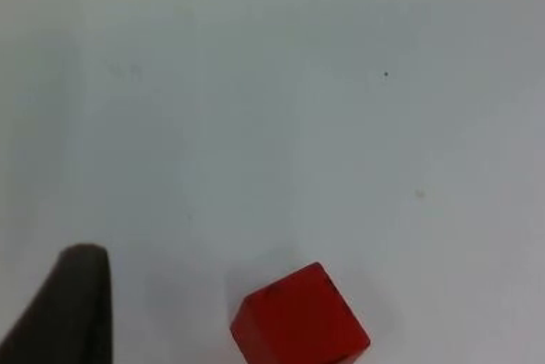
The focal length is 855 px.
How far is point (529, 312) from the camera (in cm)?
52.2
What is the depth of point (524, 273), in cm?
53.7
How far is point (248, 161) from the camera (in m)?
0.567
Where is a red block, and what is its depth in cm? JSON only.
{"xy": [299, 328], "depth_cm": 45.0}
